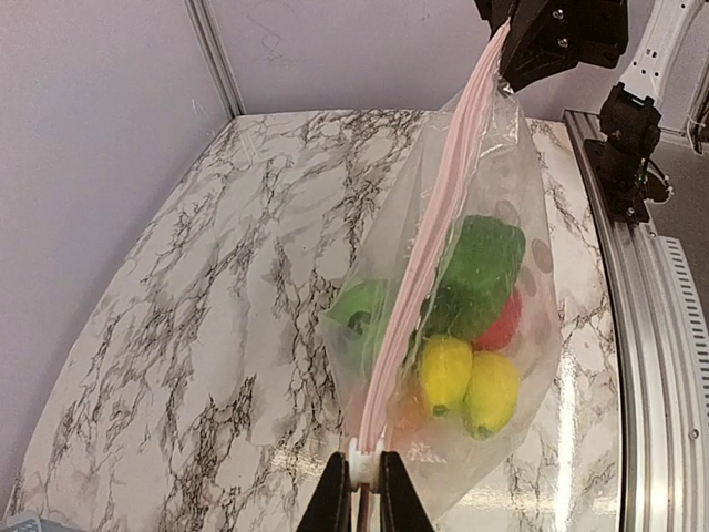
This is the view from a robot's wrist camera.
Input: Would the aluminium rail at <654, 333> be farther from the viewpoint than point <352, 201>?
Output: No
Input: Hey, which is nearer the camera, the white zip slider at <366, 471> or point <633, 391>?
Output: white zip slider at <366, 471>
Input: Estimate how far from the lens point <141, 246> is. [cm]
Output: 54.7
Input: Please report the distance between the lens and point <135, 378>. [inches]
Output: 15.6
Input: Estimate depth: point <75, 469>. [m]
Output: 0.324
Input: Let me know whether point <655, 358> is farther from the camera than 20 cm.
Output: Yes
